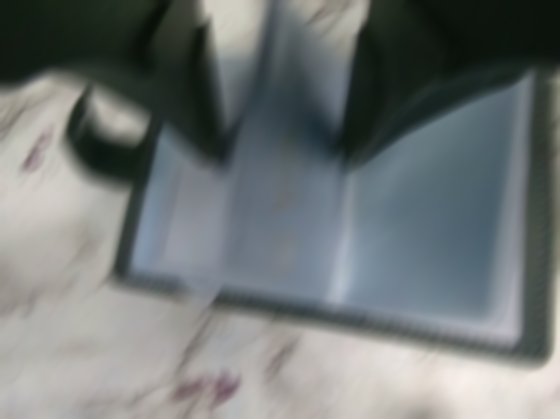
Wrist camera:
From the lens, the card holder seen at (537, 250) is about 140 mm away.
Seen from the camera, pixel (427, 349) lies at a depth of 139 mm.
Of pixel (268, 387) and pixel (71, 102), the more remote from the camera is pixel (71, 102).
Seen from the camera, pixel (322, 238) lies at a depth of 140 mm.
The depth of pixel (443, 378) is 137 mm.
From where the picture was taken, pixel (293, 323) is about 148 mm away.
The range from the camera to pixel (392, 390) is 138 mm.
